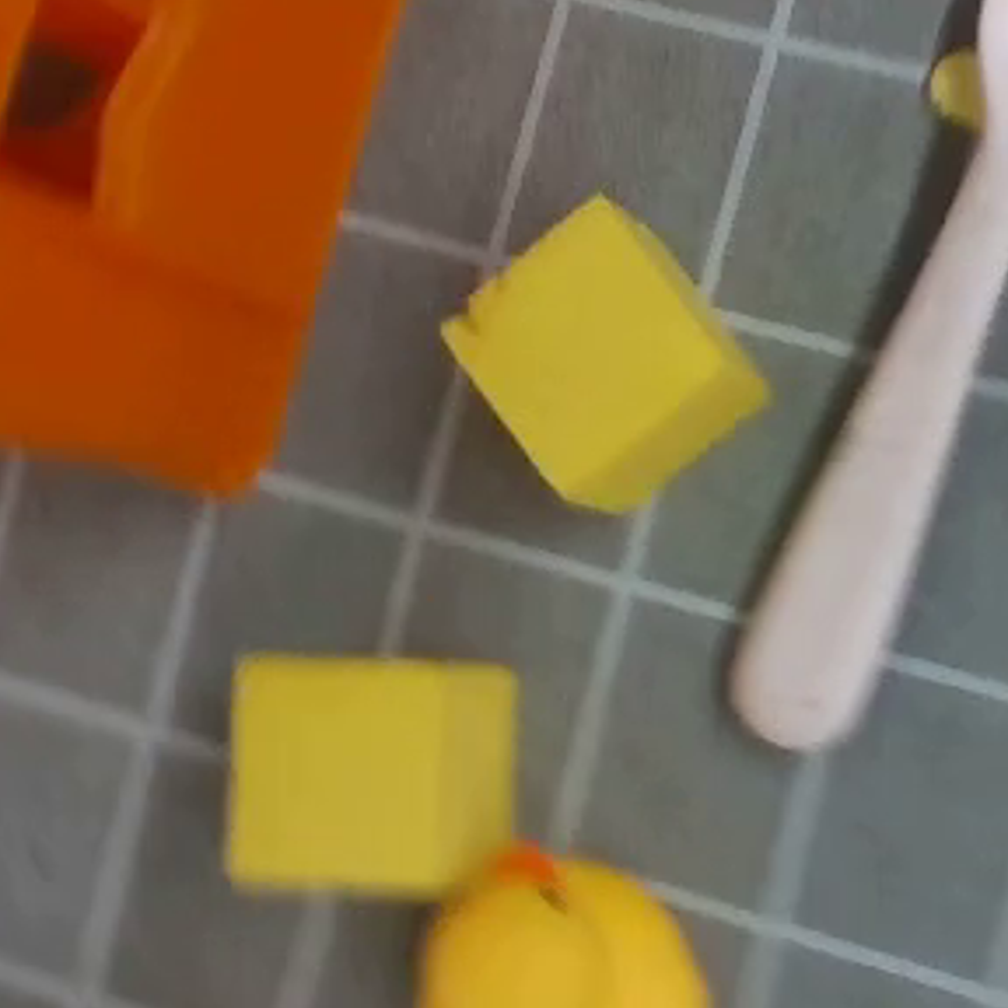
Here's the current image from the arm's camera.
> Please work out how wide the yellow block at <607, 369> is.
~0.037 m
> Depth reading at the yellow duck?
~0.330 m
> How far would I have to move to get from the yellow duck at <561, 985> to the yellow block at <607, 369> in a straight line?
~0.098 m
